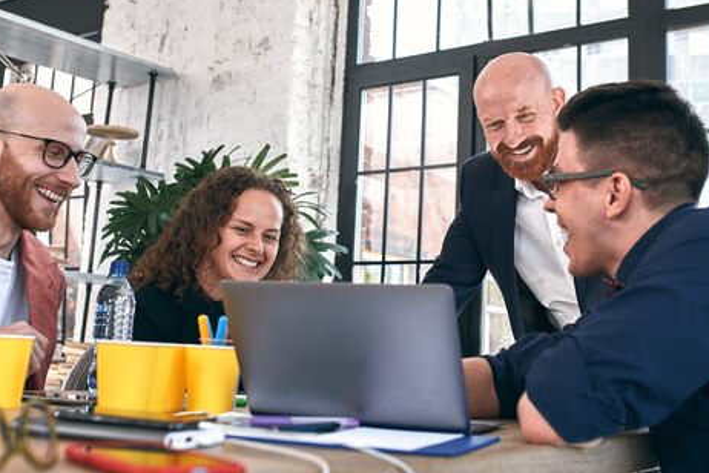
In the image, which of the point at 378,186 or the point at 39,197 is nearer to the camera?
the point at 39,197

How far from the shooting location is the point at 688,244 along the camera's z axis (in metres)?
1.11

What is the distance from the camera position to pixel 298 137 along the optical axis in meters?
4.26

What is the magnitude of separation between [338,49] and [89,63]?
1.33 metres

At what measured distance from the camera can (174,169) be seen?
4.72m

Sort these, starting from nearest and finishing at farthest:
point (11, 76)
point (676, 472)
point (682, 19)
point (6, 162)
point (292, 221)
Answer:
1. point (676, 472)
2. point (6, 162)
3. point (292, 221)
4. point (682, 19)
5. point (11, 76)

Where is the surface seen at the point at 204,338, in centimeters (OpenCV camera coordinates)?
(-22, 15, 133)

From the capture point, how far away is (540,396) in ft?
3.27

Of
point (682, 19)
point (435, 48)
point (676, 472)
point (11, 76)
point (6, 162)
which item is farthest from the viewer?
point (11, 76)

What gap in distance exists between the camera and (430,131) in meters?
4.16

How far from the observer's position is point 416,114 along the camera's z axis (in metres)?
4.22

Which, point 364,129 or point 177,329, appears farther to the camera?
point 364,129

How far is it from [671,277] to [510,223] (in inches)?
51.2

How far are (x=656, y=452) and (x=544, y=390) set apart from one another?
0.28 metres

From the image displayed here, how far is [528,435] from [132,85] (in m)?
4.39

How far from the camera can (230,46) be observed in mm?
4544

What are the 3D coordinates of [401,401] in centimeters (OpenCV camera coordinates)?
(5, 18, 102)

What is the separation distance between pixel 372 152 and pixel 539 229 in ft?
6.79

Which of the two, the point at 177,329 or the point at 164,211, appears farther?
the point at 164,211

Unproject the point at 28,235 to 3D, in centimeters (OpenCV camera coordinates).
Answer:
(-74, 0, 207)

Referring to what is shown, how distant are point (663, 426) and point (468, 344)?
2.73 m

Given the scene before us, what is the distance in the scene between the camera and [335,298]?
1.03 meters

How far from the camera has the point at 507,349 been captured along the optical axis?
1.41 metres
